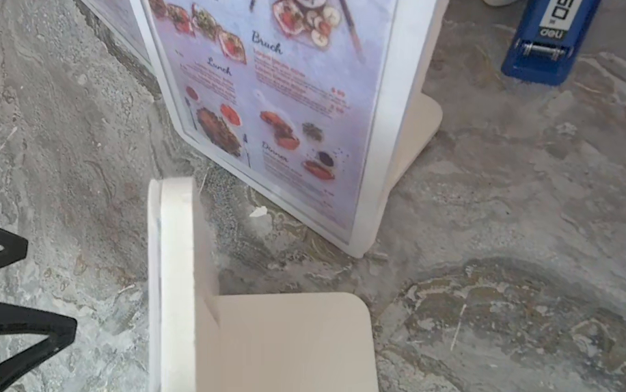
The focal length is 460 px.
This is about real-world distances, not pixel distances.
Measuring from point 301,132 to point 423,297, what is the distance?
0.128 metres

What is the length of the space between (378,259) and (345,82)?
143mm

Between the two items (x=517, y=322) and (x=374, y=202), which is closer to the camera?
(x=374, y=202)

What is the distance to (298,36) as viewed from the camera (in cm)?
19.9

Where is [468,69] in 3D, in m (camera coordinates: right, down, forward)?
(0.093, -0.075, 0.346)

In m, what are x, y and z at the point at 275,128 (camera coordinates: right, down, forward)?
(-0.023, -0.035, 0.262)

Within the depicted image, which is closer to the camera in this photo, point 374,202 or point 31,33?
point 374,202

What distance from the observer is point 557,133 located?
12.84 inches

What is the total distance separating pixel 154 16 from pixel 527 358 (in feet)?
0.887

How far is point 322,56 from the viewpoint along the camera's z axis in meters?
0.201

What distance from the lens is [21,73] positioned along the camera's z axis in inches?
16.56

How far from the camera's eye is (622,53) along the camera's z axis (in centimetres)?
33.4

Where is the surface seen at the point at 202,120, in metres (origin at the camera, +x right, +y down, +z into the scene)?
(-0.075, -0.048, 0.303)

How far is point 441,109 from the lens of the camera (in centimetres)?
34.1

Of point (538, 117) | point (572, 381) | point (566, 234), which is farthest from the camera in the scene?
point (538, 117)

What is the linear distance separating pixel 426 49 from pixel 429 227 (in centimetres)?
15.9

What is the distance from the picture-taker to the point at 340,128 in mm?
229

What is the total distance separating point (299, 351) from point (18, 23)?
432 millimetres

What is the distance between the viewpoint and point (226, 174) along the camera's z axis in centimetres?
35.1

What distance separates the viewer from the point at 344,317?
0.309m

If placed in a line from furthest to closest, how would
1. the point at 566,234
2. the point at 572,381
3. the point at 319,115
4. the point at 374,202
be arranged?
the point at 566,234 → the point at 572,381 → the point at 374,202 → the point at 319,115

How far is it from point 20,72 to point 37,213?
0.505 ft

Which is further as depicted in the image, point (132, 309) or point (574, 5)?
point (132, 309)
